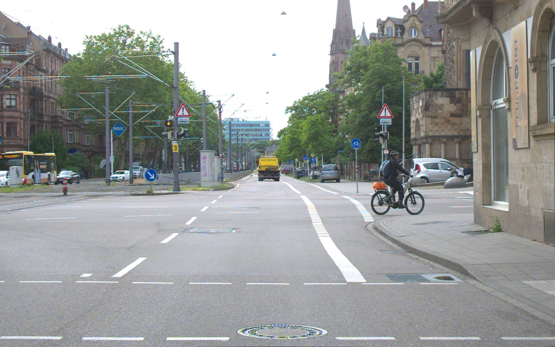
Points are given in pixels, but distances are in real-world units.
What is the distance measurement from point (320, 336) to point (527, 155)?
409 inches

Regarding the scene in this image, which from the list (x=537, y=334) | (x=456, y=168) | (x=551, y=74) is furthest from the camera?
(x=456, y=168)

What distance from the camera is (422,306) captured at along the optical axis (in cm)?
1031

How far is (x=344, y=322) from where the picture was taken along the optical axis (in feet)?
30.3

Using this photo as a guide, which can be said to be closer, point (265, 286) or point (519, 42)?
point (265, 286)

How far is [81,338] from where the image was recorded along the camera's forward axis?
835 centimetres

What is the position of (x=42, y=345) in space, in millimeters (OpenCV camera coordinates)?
(-1868, 1398, 7948)

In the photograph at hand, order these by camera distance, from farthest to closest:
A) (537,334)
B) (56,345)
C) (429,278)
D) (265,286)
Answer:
(429,278)
(265,286)
(537,334)
(56,345)

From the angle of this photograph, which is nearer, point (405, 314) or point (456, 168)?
point (405, 314)

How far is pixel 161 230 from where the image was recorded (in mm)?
22081

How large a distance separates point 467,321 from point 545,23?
28.1ft

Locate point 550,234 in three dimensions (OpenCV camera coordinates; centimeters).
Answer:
(458, 108, 1653)

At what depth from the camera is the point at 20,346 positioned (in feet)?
25.8

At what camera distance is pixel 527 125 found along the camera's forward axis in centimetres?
1785

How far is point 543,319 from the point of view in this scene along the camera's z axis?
9475 mm

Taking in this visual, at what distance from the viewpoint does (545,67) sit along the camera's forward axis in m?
16.6

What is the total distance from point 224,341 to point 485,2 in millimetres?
13212

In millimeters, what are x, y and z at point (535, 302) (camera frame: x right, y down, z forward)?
(2832, 1431, 10812)

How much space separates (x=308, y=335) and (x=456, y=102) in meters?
64.9

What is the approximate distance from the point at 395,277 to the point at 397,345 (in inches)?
203

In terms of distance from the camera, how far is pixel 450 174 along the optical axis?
210 feet

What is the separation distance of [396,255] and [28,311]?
27.6ft

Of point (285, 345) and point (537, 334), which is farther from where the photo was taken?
point (537, 334)
